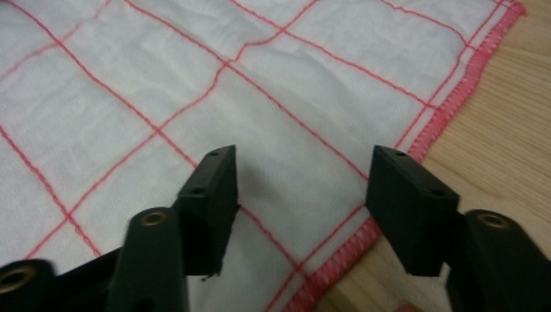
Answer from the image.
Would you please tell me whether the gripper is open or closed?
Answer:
The gripper is open, with a gap between its two fingers.
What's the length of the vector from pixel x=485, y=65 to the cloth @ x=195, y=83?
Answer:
~14.2 centimeters
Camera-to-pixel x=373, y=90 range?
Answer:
~13.2 centimeters
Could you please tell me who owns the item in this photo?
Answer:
Sorry, the photo can't show that.
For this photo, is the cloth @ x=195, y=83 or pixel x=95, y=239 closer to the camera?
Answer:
pixel x=95, y=239
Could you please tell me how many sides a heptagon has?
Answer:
Seven sides.
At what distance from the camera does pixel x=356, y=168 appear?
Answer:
~11.4 centimeters
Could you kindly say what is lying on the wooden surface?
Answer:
A white cloth with red stitching.
